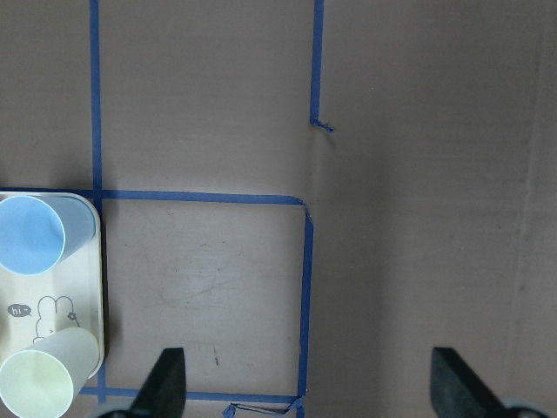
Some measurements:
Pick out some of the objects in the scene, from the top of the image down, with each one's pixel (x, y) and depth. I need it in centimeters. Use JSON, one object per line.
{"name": "light blue cup", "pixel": [37, 233], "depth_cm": 44.0}
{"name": "white tray", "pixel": [69, 294], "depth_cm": 47.3}

